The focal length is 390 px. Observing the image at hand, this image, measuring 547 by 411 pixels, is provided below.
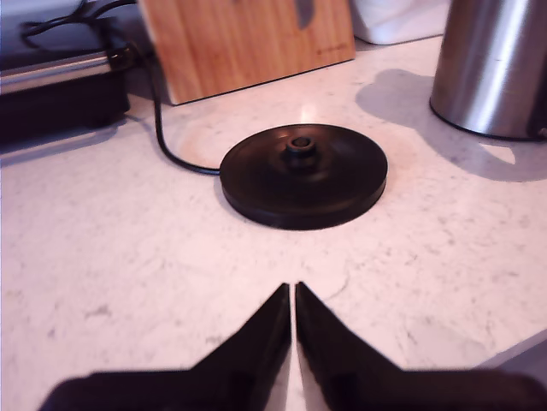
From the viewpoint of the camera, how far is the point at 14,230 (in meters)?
0.333

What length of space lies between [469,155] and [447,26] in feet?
0.442

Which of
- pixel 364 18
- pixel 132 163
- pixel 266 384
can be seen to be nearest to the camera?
pixel 266 384

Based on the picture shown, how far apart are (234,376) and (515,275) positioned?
25.6 cm

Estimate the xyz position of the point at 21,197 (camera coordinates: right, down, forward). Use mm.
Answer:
(-250, -15, 372)

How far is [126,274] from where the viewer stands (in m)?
0.284

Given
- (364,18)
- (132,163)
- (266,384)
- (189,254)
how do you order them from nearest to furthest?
(266,384) < (189,254) < (132,163) < (364,18)

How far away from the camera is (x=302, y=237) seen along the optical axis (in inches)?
11.80

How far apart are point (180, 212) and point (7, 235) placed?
0.480ft

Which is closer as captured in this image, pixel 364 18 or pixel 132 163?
pixel 132 163

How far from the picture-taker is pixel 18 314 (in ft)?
0.861

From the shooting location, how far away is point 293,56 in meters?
0.550

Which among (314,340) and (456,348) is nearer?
(314,340)

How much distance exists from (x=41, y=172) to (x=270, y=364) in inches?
16.18

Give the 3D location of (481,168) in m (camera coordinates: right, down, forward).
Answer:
(0.181, -0.041, 0.355)

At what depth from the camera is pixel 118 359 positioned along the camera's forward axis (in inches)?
9.08

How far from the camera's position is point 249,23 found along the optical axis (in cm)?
51.2

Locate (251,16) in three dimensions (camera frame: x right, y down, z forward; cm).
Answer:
(-4.1, -25.8, 50.9)

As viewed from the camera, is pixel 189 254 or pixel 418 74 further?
pixel 418 74

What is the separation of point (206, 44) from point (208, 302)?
1.215ft

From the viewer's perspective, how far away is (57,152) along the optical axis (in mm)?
436

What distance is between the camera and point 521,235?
0.285m

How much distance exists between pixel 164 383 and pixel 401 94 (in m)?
0.493
